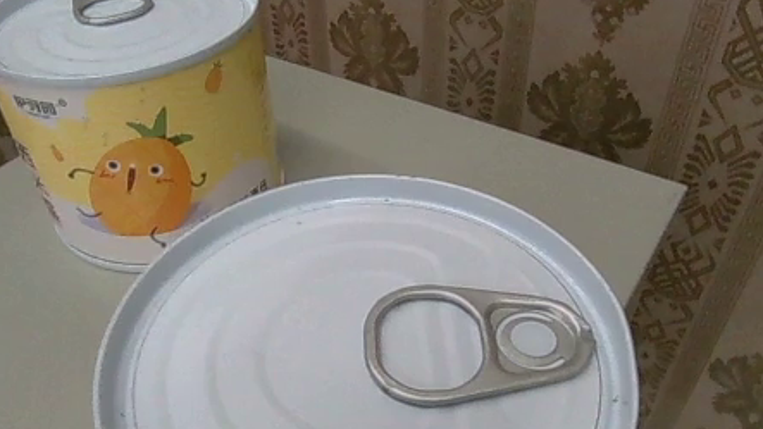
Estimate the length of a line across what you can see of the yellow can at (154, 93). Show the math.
Real size ≈ 7.1 cm
Endpoints: (23, 155), (263, 43)
Size in the image = √((263 - 23)² + (155 - 43)²) = 265 px
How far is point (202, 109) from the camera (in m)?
0.170
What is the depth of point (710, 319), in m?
0.383
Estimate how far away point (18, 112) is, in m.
0.167
